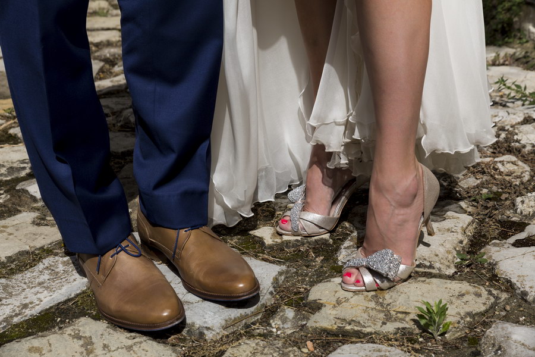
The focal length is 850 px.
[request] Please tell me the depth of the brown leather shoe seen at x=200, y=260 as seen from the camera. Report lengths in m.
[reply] 1.23 meters
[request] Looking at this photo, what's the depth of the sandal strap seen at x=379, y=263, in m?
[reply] 1.21 meters
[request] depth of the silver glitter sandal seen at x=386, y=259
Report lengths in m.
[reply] 1.21 meters
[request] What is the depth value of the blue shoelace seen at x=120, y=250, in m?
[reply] 1.24 meters
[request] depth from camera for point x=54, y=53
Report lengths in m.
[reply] 1.12 meters
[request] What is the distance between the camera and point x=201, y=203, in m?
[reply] 1.28 meters
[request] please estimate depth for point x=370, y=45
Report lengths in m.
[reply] 1.16 meters
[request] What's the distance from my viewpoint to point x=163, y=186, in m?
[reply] 1.25 meters
